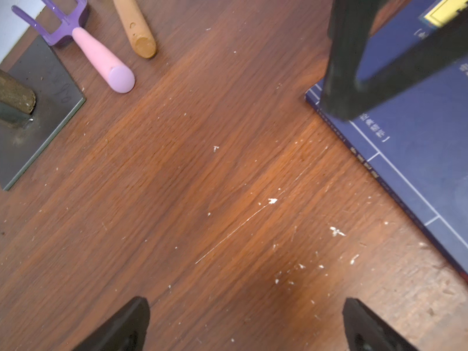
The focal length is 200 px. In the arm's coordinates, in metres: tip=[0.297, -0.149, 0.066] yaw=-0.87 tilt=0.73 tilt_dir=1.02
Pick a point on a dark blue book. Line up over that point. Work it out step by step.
Dark blue book: pixel (440, 144)
Where the gripper would land: (266, 276)
Error right in the picture ≈ 0.119 m
Error up in the picture ≈ 0.082 m
Picture right, in the arm's axes = (cos(yaw), sin(yaw)) = (cos(-0.87), sin(-0.87)) = (0.645, -0.764)
Picture up, in the arm's axes = (-sin(yaw), cos(yaw)) = (0.764, 0.645)
Move = error right · picture right + error up · picture up = 0.119 · (0.645, -0.764) + 0.082 · (0.764, 0.645) = (0.139, -0.038) m
Goal = tip + move = (0.297, -0.149) + (0.139, -0.038) = (0.436, -0.187) m
Length of the move = √(0.139² + (-0.038)²) = 0.144 m
Lined up already (within 0.02 m)? 0.144 ≥ 0.02, so no
